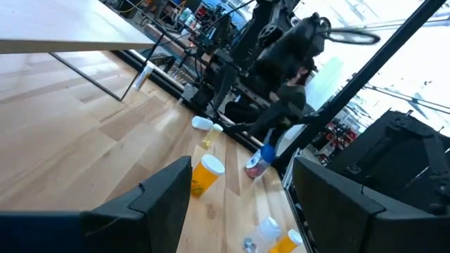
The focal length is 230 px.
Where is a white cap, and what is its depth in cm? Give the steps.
Pixel: (213, 165)
Edge pixels: (201, 157), (224, 172)
Apparent size = sqrt((224 - 201)^2 + (172 - 157)^2) = 27 px
Actual size ≈ 4.6 cm
Depth = focal length * actual size / apparent size = 230 * 4.6 / 27 = 39.2 cm
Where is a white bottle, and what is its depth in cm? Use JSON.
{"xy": [202, 123], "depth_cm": 65.5}
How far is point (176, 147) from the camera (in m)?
0.50
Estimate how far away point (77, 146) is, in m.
0.32
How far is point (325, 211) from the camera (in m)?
0.08
